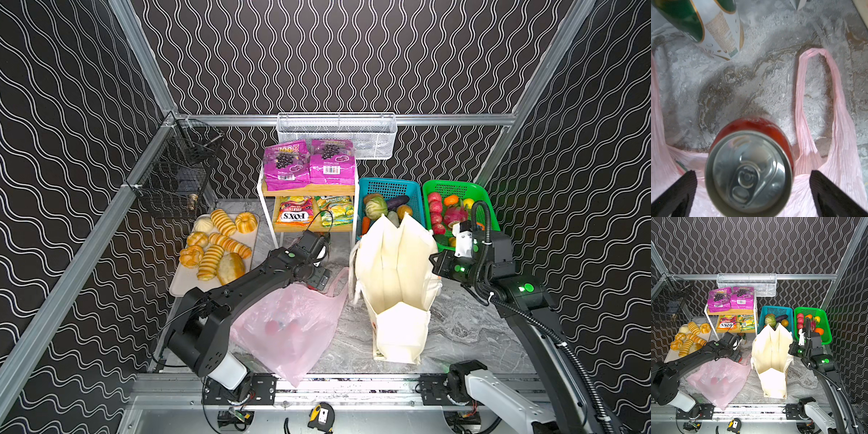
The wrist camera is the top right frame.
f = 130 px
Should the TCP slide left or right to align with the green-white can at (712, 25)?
Left

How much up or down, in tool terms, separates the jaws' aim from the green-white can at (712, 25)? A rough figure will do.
0.10 m up

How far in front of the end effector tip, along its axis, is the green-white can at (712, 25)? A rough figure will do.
0.07 m

